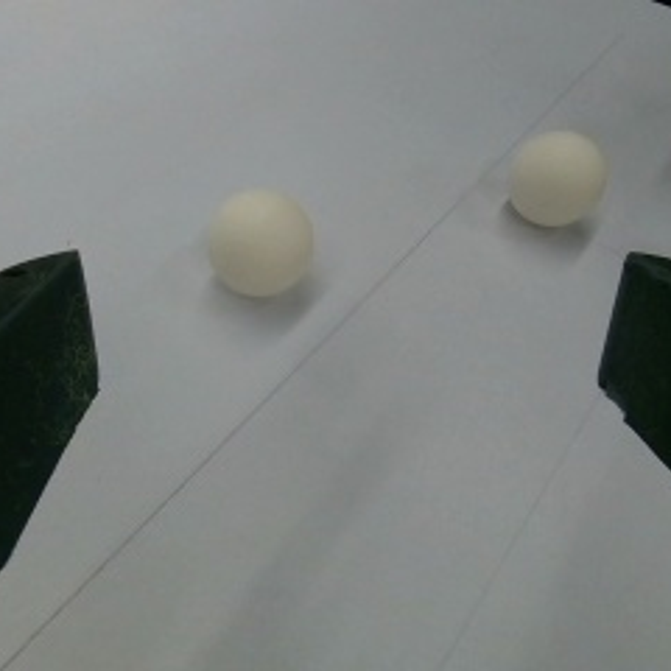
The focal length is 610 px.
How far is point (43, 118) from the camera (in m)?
0.29
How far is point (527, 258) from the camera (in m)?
0.26
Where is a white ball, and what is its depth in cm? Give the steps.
Location: (560, 163)
Opposite edges: (510, 178), (605, 178)
Size in the image = 605 - 510 = 95 px
True size ≈ 3.7 cm
Distance = focal length * true size / size in the image = 610 * 3.7 / 95 = 23.8 cm
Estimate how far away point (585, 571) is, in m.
0.18
